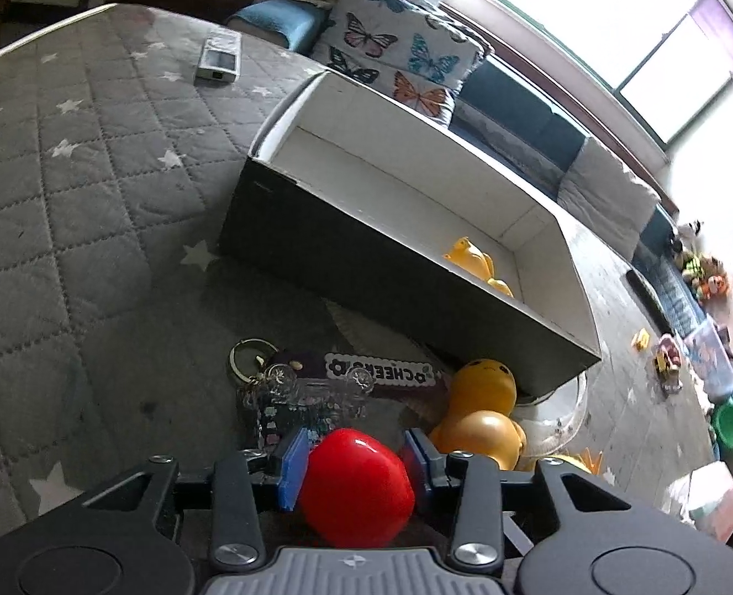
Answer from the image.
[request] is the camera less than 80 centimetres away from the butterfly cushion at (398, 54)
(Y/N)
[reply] N
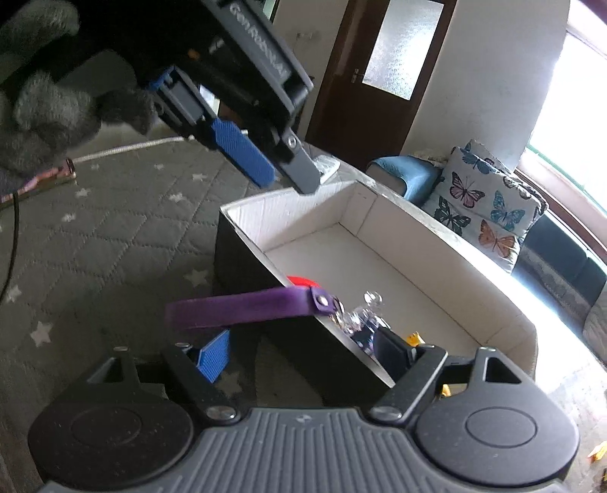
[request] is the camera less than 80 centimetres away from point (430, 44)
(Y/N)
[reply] N
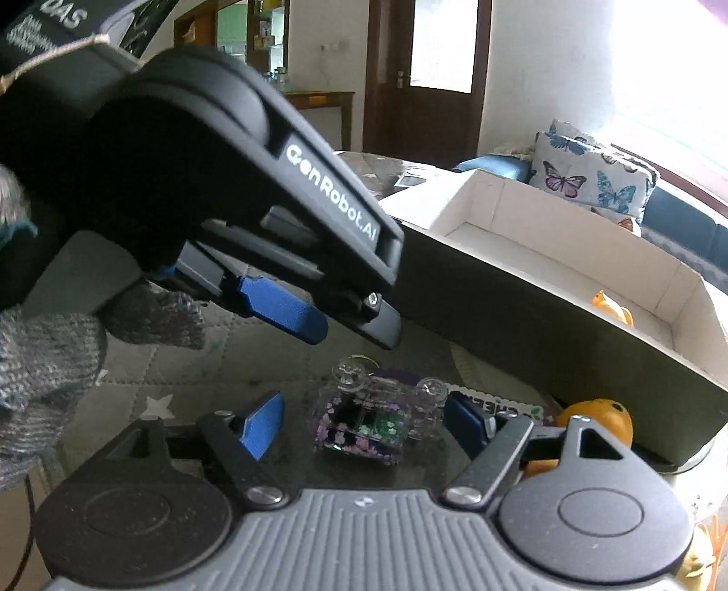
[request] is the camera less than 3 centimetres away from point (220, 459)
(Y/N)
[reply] N
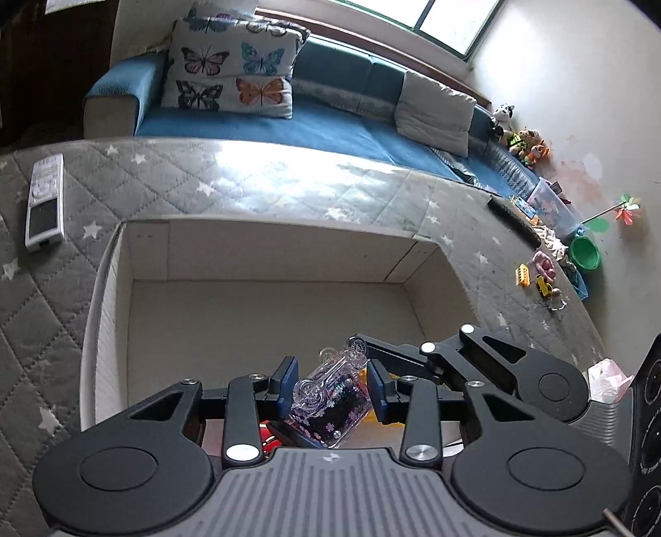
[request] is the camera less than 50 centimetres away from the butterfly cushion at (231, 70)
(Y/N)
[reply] N
